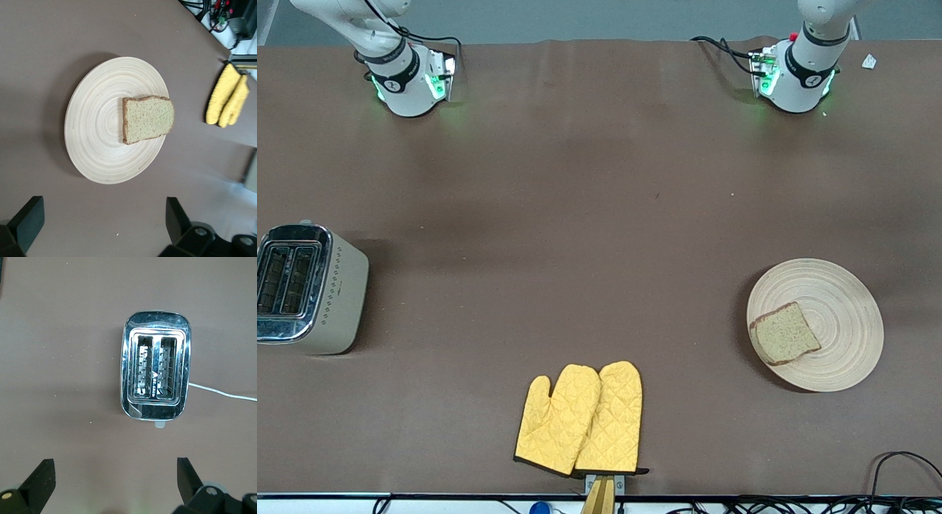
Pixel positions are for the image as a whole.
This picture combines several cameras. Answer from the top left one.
How far do you reckon the plate near x=97, y=128 is from the spot at pixel x=201, y=118? A rough figure will do. Tell me briefly.
Somewhere around 453 mm.
How much further from the lens than the spot at pixel x=223, y=12 is the spot at pixel x=238, y=114? A rough figure will do. Answer in a sentence.
It's 250 mm deeper.
At what distance from the camera does the plate near x=97, y=128 appear? A rough figure will do. Answer in a sentence.
Its depth is about 476 mm.
How far does the camera sit from the spot at pixel x=106, y=34? A rough figure will do. Tell me briefly.
Close to 448 mm.
Report the depth difference of the spot at pixel x=201, y=118 with respect to the spot at pixel x=113, y=67. A rough figure will do. Tell me briefly.
Estimated 338 mm.
How far away from the viewer does the spot at pixel x=148, y=194 sit? A rough figure will do. Tell me briefly.
Maybe 678 mm.
Determine the distance from the spot at pixel x=113, y=67 to the spot at pixel x=148, y=194. A rough figure will do. Tell me briefly.
About 431 mm, straight-line.
Depth estimate for the spot at pixel x=76, y=191, please. A rough figure will do. Answer in a sentence.
I'd say 496 mm.
